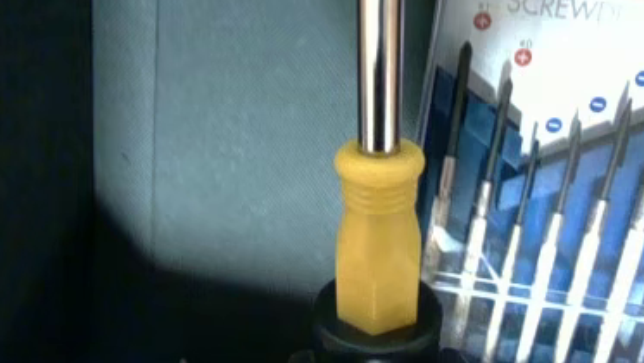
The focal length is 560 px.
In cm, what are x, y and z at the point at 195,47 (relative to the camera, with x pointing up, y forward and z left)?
(3.6, 15.3, 3.3)

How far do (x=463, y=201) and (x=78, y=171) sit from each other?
0.106m

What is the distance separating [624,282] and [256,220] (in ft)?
0.337

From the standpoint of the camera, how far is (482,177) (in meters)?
0.142

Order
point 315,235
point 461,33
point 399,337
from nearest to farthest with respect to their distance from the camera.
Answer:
point 399,337, point 461,33, point 315,235

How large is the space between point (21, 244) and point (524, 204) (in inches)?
4.95

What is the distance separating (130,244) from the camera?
0.569 feet

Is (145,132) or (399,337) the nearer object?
(399,337)

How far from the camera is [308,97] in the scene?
15.1 cm

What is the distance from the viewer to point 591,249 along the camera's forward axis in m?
0.141

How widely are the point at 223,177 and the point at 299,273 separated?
0.036 meters

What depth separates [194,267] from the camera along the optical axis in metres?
0.172

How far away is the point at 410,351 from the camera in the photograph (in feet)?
0.246

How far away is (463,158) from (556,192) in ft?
0.084

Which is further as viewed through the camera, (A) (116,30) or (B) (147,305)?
(B) (147,305)

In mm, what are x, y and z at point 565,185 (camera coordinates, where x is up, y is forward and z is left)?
(-1, 139, -63)

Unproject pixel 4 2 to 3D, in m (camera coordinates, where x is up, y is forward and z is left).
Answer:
(0.038, 0.126, 0.068)

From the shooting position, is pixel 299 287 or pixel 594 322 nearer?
pixel 594 322

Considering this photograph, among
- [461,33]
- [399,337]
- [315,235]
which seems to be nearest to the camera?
[399,337]

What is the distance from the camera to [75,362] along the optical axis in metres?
0.173

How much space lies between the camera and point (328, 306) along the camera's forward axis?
3.24 inches

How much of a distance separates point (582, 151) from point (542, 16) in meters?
0.035

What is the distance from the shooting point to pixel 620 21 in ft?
0.420
